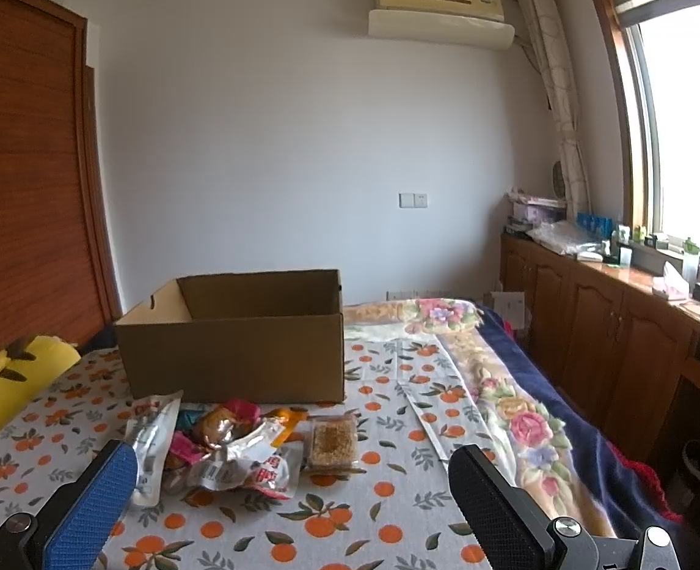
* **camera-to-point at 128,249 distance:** 7 ft.
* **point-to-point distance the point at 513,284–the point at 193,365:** 7 ft.
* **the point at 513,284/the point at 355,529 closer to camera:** The point at 355,529.
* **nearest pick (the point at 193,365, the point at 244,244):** The point at 193,365.
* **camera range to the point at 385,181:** 7 ft.
